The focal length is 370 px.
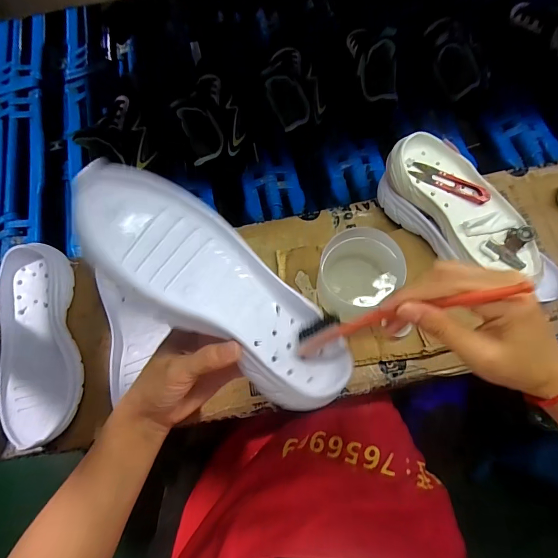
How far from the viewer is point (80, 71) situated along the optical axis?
0.68m

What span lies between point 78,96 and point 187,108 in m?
0.27

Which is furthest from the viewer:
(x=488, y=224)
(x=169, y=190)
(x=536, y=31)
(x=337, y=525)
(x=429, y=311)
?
(x=536, y=31)

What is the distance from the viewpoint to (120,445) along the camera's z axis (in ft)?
1.00

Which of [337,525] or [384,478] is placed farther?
[384,478]

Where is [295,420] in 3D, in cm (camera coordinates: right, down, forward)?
(2.2, 19.2, 49.6)

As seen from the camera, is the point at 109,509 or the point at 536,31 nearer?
the point at 109,509

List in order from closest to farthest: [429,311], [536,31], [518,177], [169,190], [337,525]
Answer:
[429,311] → [169,190] → [337,525] → [518,177] → [536,31]

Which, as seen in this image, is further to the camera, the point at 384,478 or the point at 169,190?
the point at 384,478

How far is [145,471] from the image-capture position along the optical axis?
0.32 m

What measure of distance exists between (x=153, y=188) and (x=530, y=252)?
0.43 m

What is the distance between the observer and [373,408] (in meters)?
0.48

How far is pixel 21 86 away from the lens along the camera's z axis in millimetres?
677

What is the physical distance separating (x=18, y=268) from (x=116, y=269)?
12.94 inches

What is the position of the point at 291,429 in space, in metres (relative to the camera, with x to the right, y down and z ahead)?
(0.017, 0.202, 0.493)

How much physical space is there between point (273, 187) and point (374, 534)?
1.529ft

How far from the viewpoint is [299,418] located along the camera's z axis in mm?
496

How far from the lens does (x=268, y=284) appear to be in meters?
0.32

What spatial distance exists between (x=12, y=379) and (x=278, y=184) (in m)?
0.44

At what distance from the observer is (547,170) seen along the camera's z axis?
0.53 metres

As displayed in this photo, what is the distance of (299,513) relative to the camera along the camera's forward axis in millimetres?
412

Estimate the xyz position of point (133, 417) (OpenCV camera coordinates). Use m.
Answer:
(-0.119, 0.113, 0.300)

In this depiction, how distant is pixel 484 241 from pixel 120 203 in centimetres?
40.5
